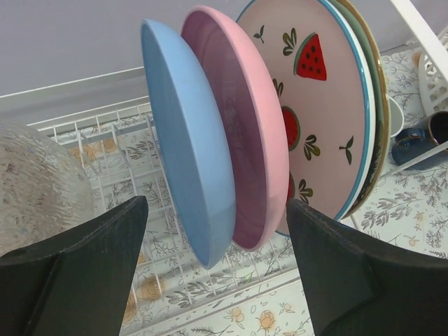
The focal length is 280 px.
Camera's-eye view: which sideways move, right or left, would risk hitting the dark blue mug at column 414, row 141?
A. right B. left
A.
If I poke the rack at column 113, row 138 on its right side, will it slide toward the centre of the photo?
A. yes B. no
B.
